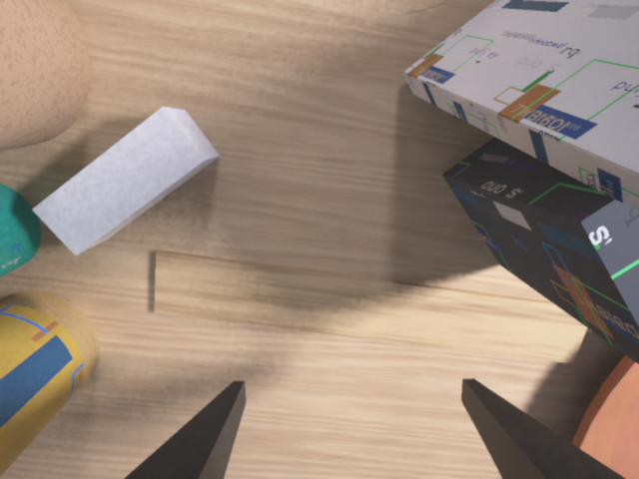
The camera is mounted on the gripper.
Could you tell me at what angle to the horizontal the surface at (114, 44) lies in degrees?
0

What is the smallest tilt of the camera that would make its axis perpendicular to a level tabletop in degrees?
16

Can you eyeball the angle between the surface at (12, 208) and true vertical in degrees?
4

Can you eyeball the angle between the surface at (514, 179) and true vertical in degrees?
0

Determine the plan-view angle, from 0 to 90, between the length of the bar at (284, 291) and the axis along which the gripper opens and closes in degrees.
10

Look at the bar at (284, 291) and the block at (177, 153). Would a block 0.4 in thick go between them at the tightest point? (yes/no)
yes

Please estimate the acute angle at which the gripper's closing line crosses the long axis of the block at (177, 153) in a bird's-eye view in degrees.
34

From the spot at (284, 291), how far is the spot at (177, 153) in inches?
3.2

